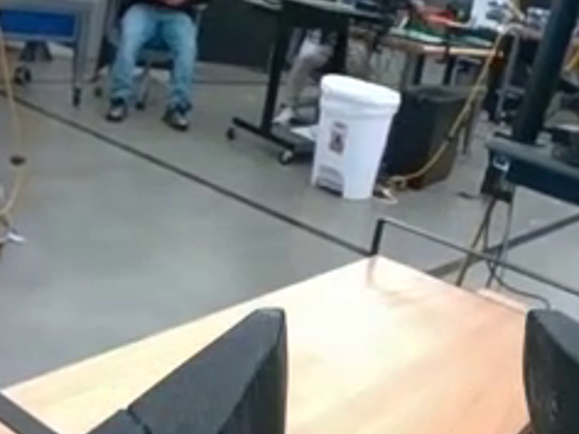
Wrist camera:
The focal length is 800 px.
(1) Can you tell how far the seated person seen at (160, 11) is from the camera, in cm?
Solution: about 464.0 cm
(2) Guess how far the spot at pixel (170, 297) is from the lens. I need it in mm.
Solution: about 2755 mm
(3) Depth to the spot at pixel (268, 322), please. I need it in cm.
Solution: about 10.1 cm
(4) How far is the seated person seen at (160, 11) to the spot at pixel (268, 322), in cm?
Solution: about 475.5 cm
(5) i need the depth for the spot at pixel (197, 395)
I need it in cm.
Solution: about 7.8 cm
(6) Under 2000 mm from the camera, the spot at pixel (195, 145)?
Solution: no
